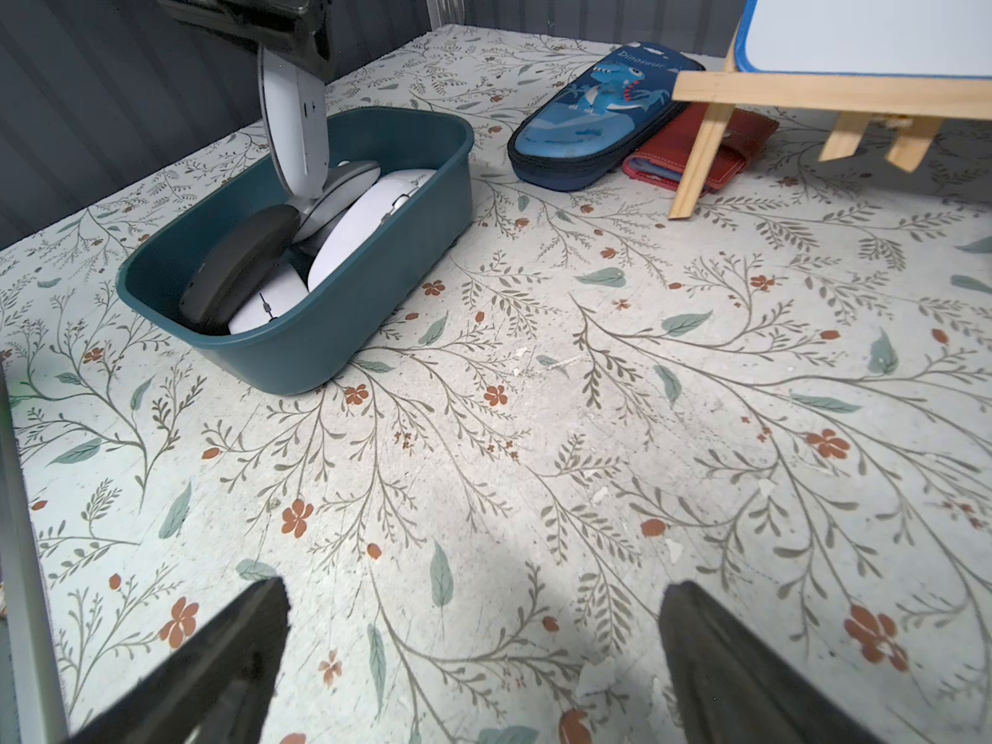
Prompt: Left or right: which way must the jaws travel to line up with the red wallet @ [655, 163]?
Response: right

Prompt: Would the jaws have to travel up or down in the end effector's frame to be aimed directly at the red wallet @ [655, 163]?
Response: up

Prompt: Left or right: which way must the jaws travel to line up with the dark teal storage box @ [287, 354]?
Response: left

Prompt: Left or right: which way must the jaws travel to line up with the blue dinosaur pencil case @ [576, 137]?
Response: right

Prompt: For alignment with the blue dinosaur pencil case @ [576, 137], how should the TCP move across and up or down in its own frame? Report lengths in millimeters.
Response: 77 millimeters right, 91 millimeters up

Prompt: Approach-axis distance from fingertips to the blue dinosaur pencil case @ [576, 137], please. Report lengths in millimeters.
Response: 316 millimeters

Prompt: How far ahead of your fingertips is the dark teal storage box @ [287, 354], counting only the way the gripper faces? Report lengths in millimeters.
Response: 148 millimeters

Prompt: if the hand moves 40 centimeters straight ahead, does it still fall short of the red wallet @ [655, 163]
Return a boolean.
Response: false

